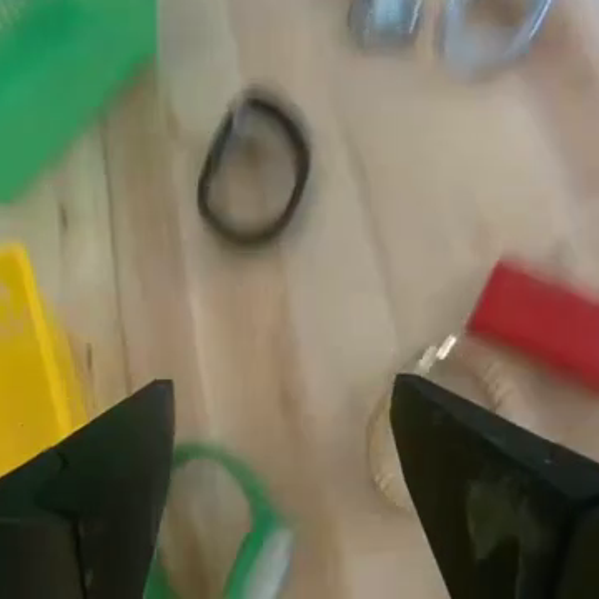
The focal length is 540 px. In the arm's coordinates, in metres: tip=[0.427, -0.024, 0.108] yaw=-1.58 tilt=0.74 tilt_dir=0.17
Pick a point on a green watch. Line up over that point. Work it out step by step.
Green watch: at (257, 574)
Spot straight below the gripper: (312, 457)
Error right in the image ≈ -0.019 m
Error up in the image ≈ -0.040 m
Image right, in the arm's axes = (cos(yaw), sin(yaw)) = (cos(-1.58), sin(-1.58)) = (-0.009, -1.000)
Image up, in the arm's axes = (-sin(yaw), cos(yaw)) = (1.000, -0.009)
Move = error right · image right + error up · image up = -0.019 · (-0.009, -1.000) + (-0.040) · (1.000, -0.009) = (-0.040, 0.019) m
Goal = tip + move = (0.427, -0.024) + (-0.040, 0.019) = (0.387, -0.005) m
Length of the move = √((-0.040)² + 0.019²) = 0.044 m
Lined up to begin with (within 0.02 m)? 0.044 ≥ 0.02, so no
